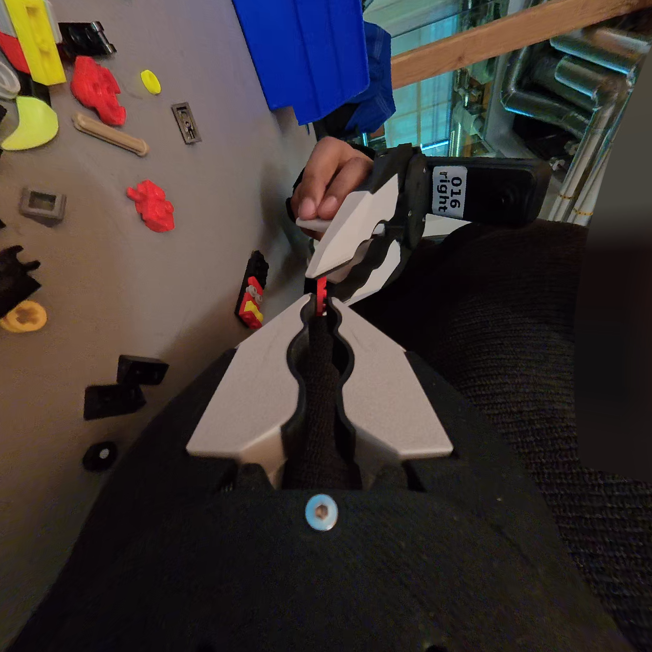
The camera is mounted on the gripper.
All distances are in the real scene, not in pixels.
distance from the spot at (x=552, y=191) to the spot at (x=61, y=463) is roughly 147.7 in
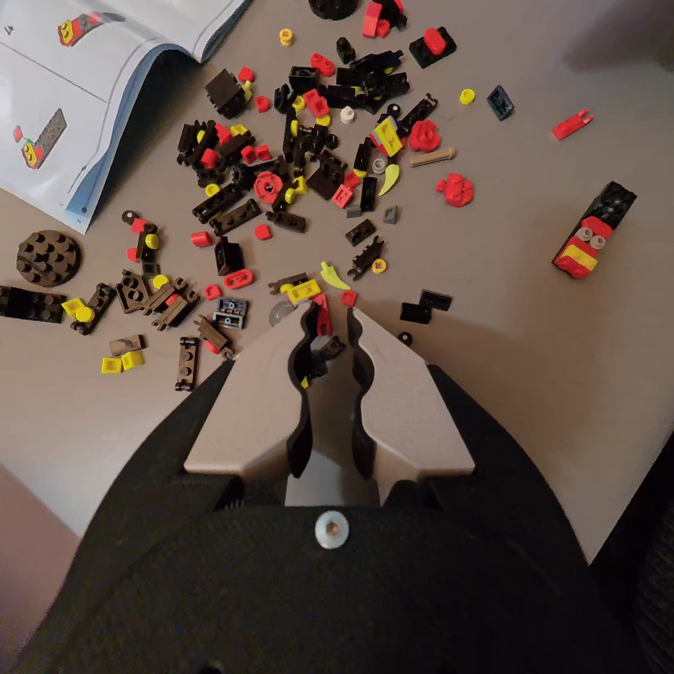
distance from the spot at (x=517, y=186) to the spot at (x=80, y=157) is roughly 9.6 in
